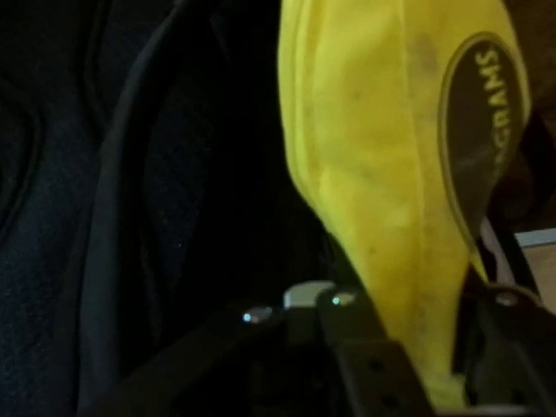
Who's farther from the camera here, the dark oval label at [480, 122] or the spot at pixel [145, 81]?
Answer: the spot at pixel [145, 81]
Who's farther from the camera here, the spot at pixel [331, 352] or the spot at pixel [463, 359]?
Answer: the spot at pixel [463, 359]
Who's farther from the camera here, the spot at pixel [353, 248] or the spot at pixel [31, 359]?
Answer: the spot at pixel [31, 359]
Who's farther from the camera here, the spot at pixel [333, 84] or the spot at pixel [33, 278]?
Answer: the spot at pixel [33, 278]
Find the distance between the dark oval label at [480, 122] and the spot at pixel [331, 352].
Answer: 5.7 centimetres
